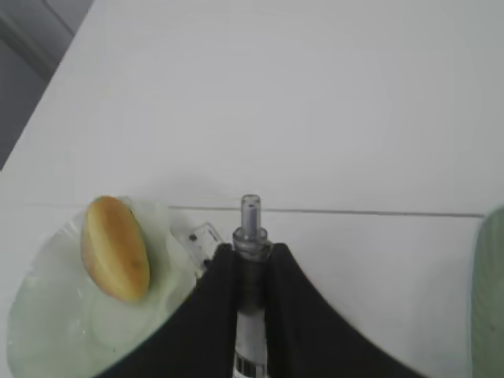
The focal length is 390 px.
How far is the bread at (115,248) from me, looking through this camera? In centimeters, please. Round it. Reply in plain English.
The camera sees the bread at (115,248) at a depth of 41 centimeters.

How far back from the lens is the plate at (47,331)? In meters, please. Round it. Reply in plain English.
Looking through the camera, the plate at (47,331) is about 0.43 meters away.

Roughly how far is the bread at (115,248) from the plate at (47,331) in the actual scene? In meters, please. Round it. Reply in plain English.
The 3D distance between the bread at (115,248) and the plate at (47,331) comes to 0.13 meters.

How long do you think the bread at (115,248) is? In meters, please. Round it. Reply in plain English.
Measured end to end, the bread at (115,248) is approximately 0.12 meters.

